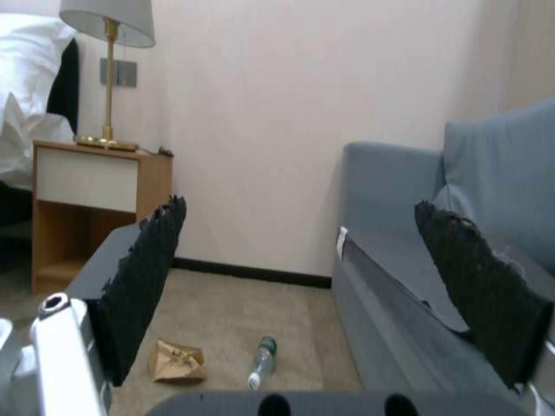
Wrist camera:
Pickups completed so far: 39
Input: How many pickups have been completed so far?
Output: 39 pickups
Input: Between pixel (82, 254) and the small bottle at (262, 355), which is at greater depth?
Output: pixel (82, 254)
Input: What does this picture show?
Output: It shows the corner of a bedroom seen from between two dark gripper fingers, with a nightstand, a sofa and some litter on the floor.
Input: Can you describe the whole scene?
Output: A bed with white bedding and a wooden nightstand are on the left, and a blue-grey sofa is on the right against a pale wall. A crumpled brown paper item and a bottle lie on the beige floor between them. Two dark, rough-edged gripper fingers reach into view from either side.
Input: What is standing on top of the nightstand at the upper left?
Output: It is a table lamp with a gold-coloured stem and a pale shade.
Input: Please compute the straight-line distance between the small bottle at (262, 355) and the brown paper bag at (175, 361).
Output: 24 cm
